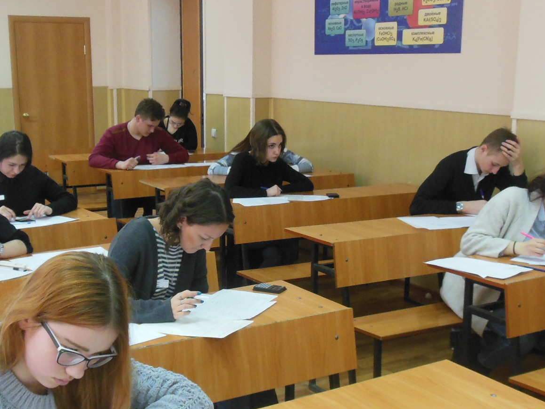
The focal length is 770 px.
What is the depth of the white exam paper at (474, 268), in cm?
315.1
